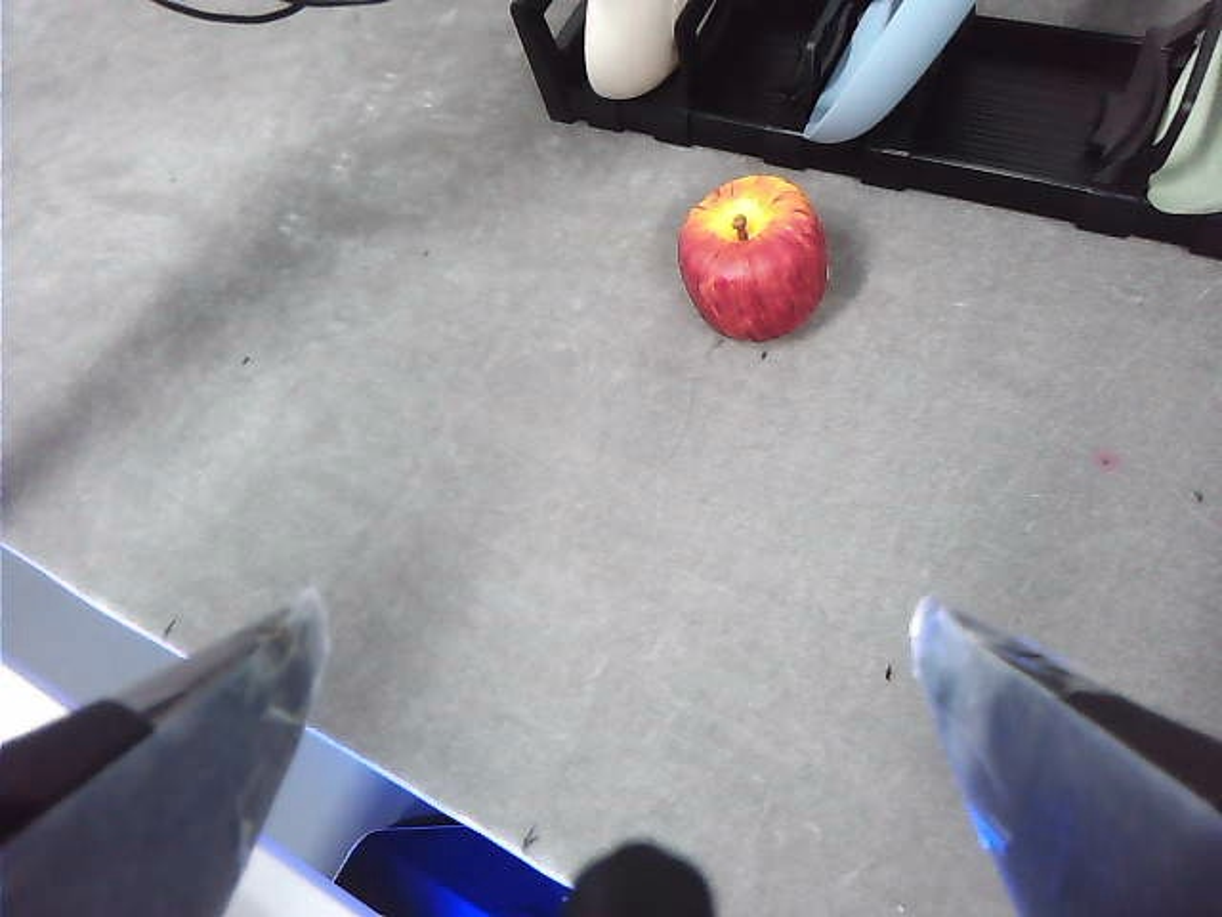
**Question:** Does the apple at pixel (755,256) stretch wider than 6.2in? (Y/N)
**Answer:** N.

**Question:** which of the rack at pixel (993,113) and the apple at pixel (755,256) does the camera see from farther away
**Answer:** The rack.

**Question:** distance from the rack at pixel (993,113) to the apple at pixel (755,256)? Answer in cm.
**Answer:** ~18cm.

